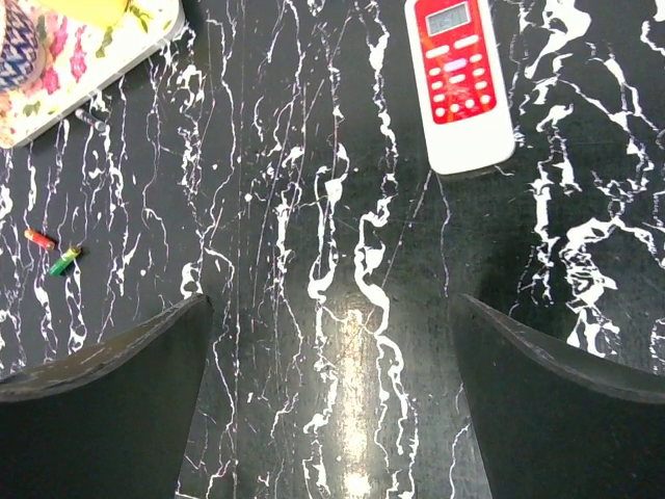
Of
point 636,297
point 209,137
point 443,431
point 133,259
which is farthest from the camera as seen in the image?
point 133,259

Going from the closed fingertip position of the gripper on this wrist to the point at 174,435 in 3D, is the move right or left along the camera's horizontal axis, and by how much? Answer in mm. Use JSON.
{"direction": "left", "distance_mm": 44}

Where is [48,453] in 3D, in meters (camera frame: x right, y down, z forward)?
(-0.046, 0.032, 0.064)

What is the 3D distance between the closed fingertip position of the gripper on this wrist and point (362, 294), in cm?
15.3

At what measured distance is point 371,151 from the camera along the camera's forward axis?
307 millimetres

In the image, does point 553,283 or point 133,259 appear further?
point 133,259

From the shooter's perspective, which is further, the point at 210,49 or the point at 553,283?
the point at 210,49

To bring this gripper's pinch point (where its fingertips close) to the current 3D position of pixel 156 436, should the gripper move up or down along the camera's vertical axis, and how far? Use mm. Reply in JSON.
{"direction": "down", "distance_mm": 27}

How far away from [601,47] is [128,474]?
1.047ft

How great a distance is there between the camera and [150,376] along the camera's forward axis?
0.099 metres

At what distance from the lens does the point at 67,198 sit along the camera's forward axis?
1.469ft

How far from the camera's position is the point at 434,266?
0.281 metres

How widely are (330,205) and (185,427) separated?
8.64 inches

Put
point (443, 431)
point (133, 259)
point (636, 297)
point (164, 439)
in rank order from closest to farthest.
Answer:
1. point (164, 439)
2. point (636, 297)
3. point (443, 431)
4. point (133, 259)

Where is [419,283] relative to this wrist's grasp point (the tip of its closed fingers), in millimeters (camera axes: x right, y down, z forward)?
(59, 1, 135)

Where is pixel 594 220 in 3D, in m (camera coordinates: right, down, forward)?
(0.156, -0.020, 0.244)

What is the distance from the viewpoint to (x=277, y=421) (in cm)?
32.0

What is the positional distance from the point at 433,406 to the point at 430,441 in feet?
0.076

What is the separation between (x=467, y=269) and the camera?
0.272m

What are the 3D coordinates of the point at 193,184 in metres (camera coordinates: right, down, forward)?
(-0.132, -0.064, 0.374)

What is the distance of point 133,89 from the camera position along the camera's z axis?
41.8 cm

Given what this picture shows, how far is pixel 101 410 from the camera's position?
7.8cm

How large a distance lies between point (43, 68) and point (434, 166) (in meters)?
0.478

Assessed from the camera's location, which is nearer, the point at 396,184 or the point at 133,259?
the point at 396,184

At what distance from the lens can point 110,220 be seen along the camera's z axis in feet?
1.364

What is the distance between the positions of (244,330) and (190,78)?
0.802 ft

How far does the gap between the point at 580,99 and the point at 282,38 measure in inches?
9.39
